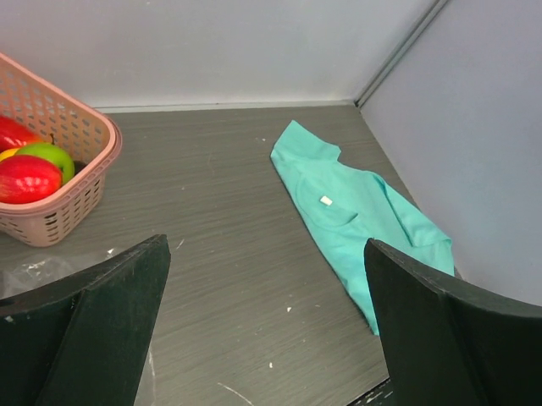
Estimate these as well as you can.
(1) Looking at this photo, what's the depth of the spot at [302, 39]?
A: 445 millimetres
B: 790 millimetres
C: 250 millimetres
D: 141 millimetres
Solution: B
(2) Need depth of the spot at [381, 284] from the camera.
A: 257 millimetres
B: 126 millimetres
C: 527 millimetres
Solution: B
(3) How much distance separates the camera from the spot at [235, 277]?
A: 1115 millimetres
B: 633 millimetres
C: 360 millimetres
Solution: B
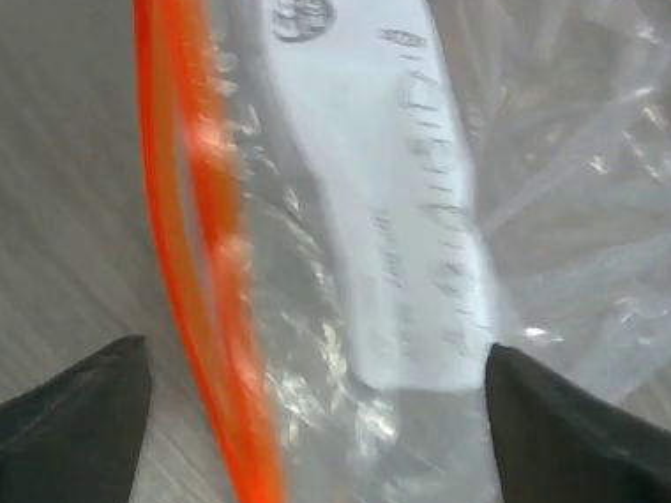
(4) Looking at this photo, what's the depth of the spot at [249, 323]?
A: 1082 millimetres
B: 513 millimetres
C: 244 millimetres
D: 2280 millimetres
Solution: C
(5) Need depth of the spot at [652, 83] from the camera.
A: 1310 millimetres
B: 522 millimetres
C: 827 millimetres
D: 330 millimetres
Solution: D
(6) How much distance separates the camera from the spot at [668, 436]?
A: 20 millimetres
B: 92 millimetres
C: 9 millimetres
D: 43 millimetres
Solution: B
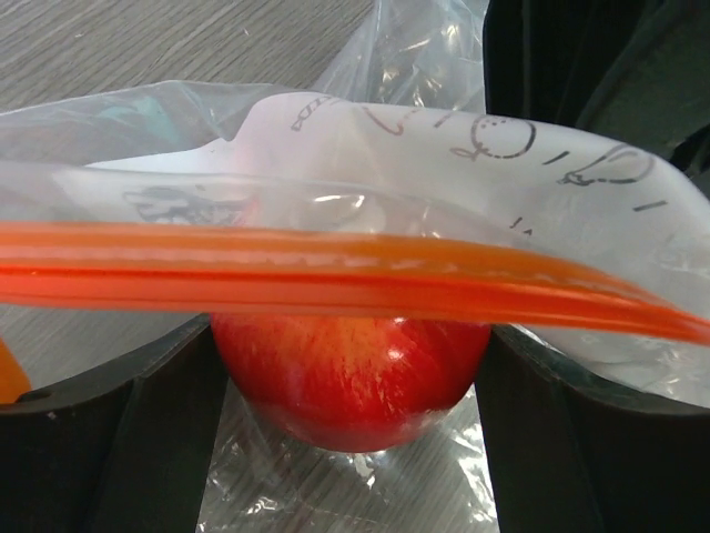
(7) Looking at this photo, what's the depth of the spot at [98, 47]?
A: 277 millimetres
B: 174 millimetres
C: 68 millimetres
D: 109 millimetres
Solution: B
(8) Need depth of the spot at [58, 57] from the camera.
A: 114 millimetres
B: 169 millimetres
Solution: B
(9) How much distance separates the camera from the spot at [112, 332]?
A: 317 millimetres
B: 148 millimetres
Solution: B
